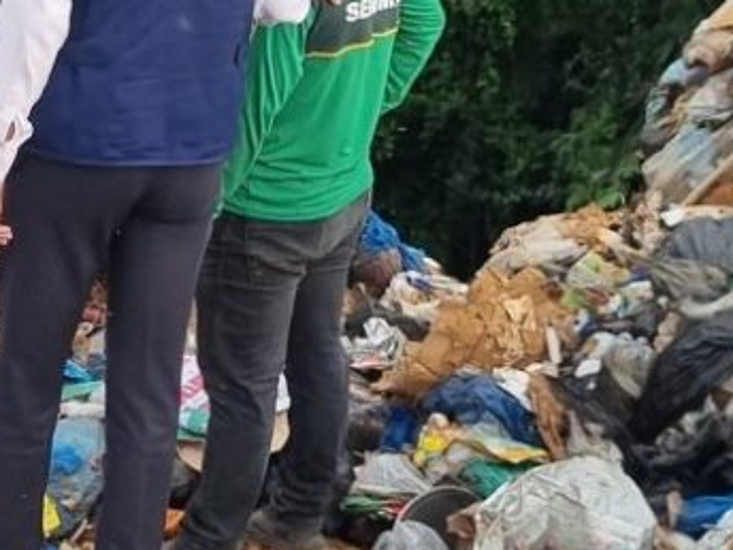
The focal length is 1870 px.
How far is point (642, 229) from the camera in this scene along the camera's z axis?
7079 mm

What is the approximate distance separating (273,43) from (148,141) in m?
0.58

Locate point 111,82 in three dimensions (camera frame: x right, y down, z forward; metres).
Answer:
(-0.46, -0.35, 3.36)

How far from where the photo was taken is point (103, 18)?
11.0 feet

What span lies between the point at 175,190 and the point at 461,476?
5.93ft

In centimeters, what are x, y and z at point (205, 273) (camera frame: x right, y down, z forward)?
(-35, 0, 405)

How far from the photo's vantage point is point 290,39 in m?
3.91

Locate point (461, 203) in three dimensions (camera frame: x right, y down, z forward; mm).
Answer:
(631, -489, 13180)

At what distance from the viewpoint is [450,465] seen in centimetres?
510

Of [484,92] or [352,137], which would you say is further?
[484,92]

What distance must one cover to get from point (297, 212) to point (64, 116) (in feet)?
2.50

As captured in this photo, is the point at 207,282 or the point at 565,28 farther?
the point at 565,28

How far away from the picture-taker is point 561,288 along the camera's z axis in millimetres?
6457

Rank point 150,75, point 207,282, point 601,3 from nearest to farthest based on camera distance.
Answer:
point 150,75
point 207,282
point 601,3

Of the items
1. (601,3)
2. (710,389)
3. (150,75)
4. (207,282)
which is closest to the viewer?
(150,75)

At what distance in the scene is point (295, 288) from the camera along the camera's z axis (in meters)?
4.09

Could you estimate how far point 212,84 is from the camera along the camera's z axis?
348cm

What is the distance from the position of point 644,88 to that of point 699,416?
6.24m

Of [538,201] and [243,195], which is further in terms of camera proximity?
[538,201]

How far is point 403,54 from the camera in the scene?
4.57m

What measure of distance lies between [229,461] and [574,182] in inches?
296

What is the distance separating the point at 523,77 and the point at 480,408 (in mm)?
7435

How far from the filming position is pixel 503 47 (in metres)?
12.5
